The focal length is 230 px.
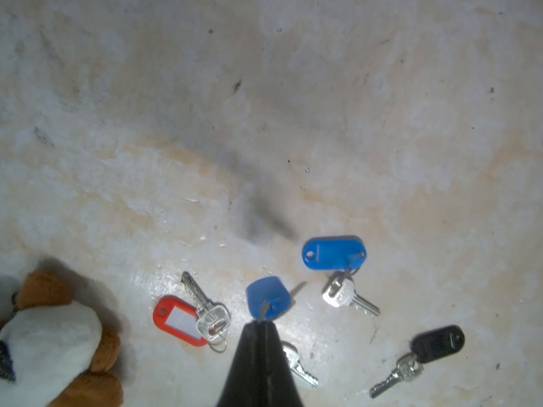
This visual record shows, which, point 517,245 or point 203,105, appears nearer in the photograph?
point 203,105

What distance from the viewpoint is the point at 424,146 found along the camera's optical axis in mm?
171

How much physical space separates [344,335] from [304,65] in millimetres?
196

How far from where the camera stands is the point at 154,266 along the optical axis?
163 mm

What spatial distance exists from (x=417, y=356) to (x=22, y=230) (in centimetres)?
31.3

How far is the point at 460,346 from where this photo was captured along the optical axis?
0.201m

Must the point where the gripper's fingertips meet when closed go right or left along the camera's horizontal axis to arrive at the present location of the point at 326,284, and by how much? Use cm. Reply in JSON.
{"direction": "right", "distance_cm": 4.5}

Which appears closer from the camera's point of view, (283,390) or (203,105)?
(283,390)

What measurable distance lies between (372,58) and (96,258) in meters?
0.232

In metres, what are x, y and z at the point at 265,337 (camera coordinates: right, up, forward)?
(-0.002, -0.045, 0.082)

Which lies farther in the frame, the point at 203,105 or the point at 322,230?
the point at 322,230

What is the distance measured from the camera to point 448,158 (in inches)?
6.86

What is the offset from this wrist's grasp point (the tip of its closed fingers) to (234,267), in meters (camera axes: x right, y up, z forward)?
(-0.026, 0.006, 0.075)

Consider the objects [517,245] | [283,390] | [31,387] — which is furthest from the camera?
[517,245]

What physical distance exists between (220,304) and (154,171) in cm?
10.3

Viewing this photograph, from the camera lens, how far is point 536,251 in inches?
7.74

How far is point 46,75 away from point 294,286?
20.9 cm

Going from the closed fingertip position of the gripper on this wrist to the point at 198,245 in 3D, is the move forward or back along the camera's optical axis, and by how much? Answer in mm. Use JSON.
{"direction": "forward", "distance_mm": 69}

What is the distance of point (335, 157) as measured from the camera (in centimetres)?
16.5

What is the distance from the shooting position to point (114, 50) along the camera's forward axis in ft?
0.453

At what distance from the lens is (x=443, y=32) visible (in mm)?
159

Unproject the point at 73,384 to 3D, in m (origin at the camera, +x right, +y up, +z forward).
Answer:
(-0.130, -0.111, 0.145)

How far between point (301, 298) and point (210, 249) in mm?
80

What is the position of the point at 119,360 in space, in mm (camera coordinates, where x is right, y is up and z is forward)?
(-118, -114, 173)

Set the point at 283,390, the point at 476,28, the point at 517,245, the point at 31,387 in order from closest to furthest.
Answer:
the point at 283,390
the point at 31,387
the point at 476,28
the point at 517,245

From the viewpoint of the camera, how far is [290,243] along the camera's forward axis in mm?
171

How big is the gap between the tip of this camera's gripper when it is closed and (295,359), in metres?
0.118
